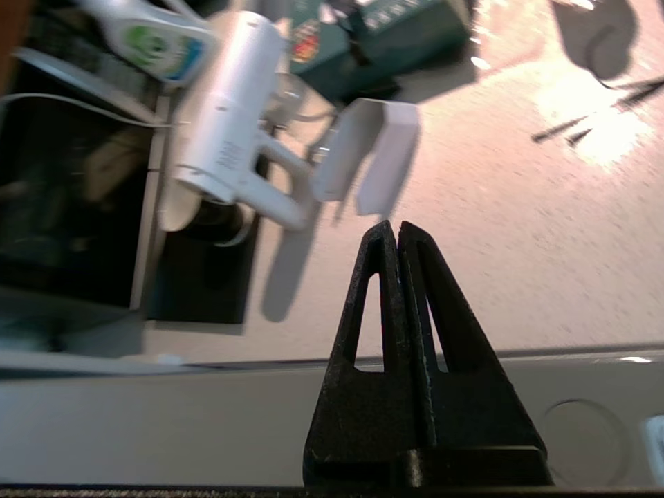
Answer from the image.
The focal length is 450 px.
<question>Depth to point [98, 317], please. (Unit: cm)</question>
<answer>I'd say 81.6 cm.</answer>
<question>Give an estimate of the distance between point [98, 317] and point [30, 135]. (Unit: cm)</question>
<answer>roughly 32.0 cm</answer>
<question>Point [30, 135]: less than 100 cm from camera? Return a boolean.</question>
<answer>true</answer>
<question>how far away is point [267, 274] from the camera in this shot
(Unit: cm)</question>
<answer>Looks like 64.7 cm.</answer>
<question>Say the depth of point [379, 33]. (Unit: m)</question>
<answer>Somewhere near 0.523 m.</answer>
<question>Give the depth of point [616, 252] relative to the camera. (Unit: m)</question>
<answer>Maybe 0.374 m.</answer>
